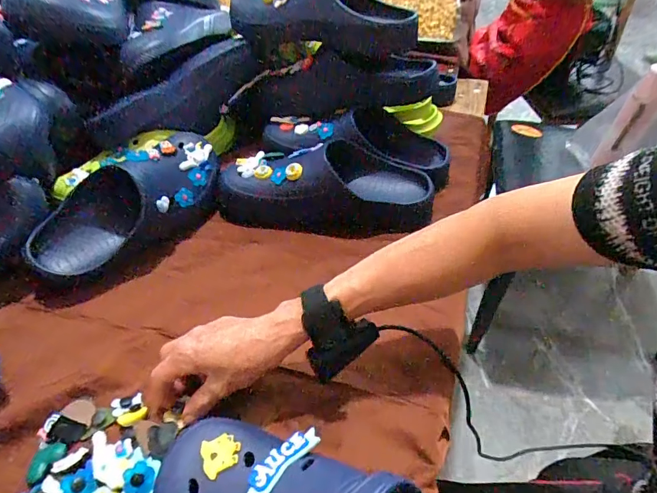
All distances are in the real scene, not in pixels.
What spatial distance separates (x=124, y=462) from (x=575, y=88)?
4.830ft

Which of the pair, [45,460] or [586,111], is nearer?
[45,460]

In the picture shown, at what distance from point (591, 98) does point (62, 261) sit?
148.0 cm

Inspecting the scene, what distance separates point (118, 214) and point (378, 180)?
345 millimetres

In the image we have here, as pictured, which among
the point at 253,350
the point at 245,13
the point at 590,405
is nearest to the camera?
the point at 253,350

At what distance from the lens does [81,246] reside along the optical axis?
51.9 centimetres

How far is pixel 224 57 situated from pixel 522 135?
2.564 feet

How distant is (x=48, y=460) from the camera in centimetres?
37.1

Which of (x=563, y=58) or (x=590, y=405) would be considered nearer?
(x=590, y=405)

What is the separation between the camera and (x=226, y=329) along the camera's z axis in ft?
1.231

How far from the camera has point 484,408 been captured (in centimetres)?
98.0

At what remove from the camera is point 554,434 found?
93.0cm

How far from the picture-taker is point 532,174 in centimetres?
98.6

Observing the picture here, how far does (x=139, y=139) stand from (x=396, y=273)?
18.48 inches

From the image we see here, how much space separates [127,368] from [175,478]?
0.512 feet

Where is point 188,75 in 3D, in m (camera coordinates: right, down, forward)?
(-0.215, -0.265, 0.634)

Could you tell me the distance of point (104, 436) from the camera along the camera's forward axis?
1.256 ft

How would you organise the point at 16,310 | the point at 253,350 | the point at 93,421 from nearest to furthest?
the point at 253,350, the point at 93,421, the point at 16,310

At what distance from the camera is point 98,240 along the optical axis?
21.01 inches

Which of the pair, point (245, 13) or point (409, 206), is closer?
point (409, 206)

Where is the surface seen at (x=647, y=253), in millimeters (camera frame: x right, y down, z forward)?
(194, 5, 238)

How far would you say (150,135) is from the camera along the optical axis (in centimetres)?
61.4

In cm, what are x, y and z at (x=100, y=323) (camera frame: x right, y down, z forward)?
(-25.4, 8.6, 47.7)
